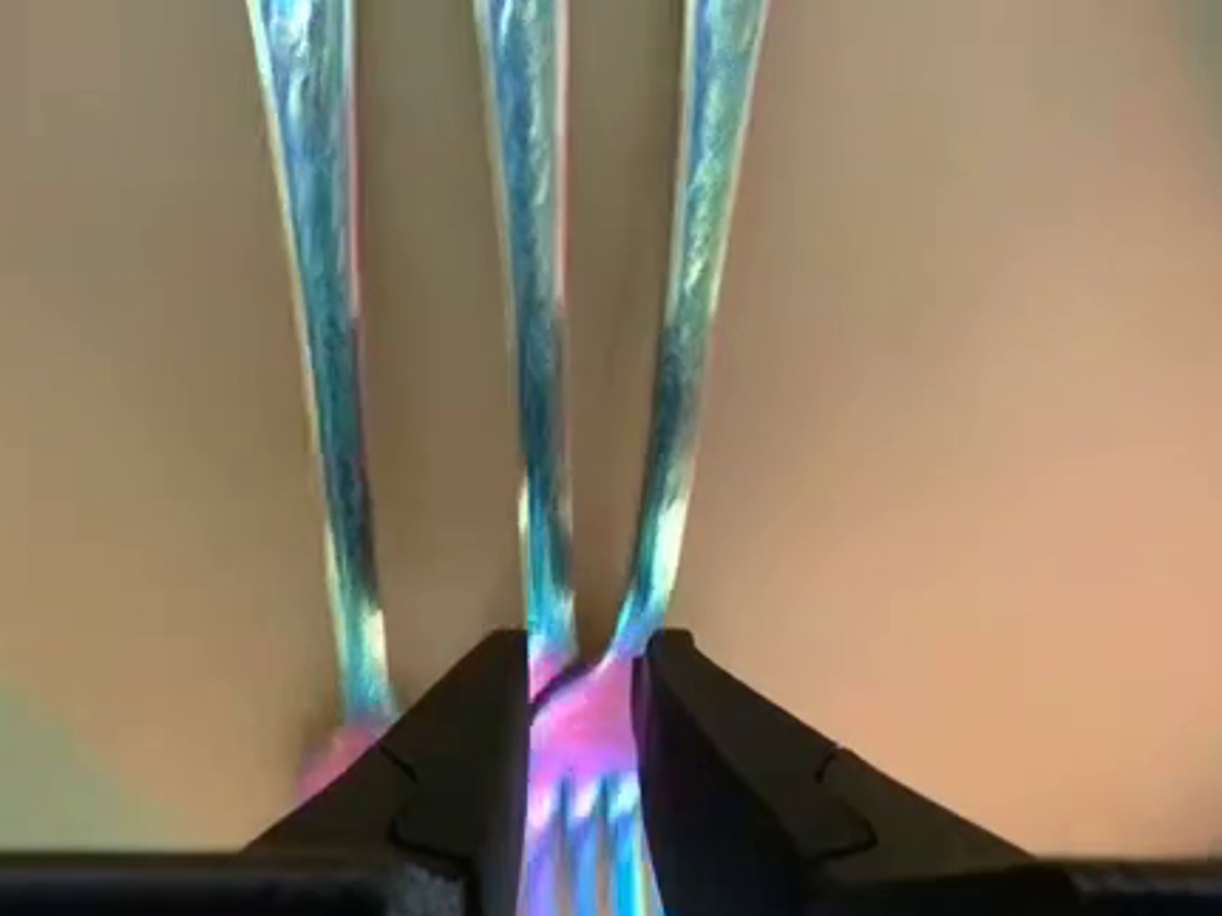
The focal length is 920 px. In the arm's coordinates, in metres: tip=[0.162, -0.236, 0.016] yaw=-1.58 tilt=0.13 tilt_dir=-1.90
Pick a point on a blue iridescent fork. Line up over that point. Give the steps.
Blue iridescent fork: at (525, 338)
Spot straight below the gripper: (567, 628)
Offset right in the image ~ -0.006 m
Offset up in the image ~ 0.038 m
Image right, in the arm's axes = (cos(yaw), sin(yaw)) = (cos(-1.58), sin(-1.58)) = (-0.009, -1.000)
Image up, in the arm's axes = (-sin(yaw), cos(yaw)) = (1.000, -0.009)
Move = offset right * image right + offset up * image up = -0.006 * (-0.009, -1.000) + 0.038 * (1.000, -0.009) = (0.038, 0.006) m
New position = tip + move = (0.162, -0.236) + (0.038, 0.006) = (0.200, -0.230) m
Length of the move = sqrt(0.038**2 + 0.006**2) = 0.038 m
Lined up before the move (within 0.02 m)? 0.038 >= 0.02, so no
